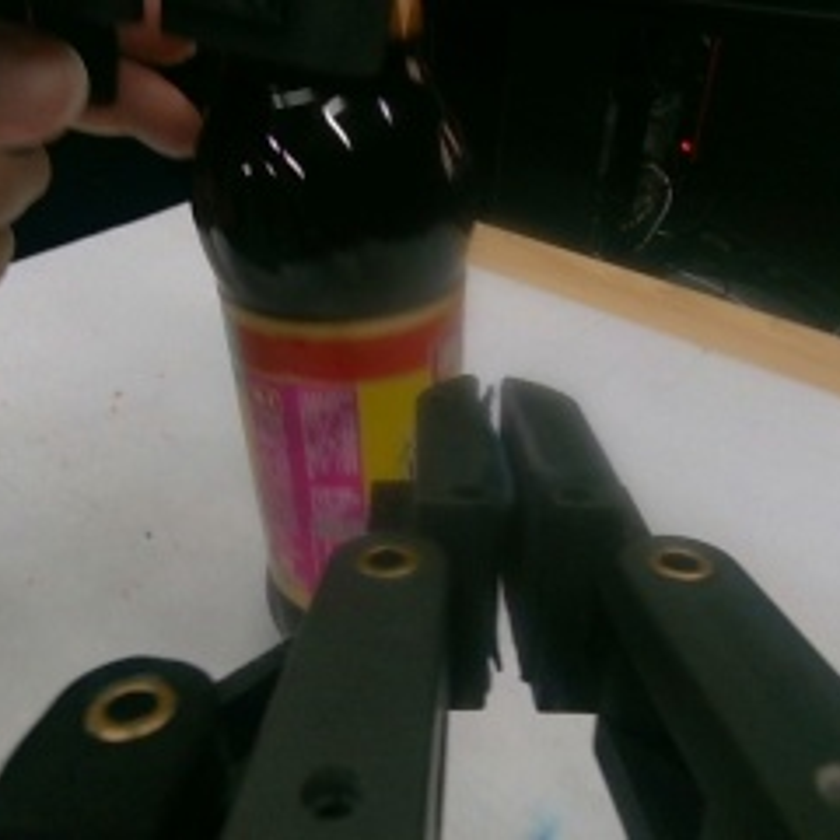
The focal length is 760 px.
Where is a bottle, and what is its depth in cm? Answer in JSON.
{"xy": [330, 166], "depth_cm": 14.6}
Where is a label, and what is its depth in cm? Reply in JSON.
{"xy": [330, 376], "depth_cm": 16.9}
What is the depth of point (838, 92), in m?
1.587
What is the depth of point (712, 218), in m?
1.996
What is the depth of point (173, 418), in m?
0.357
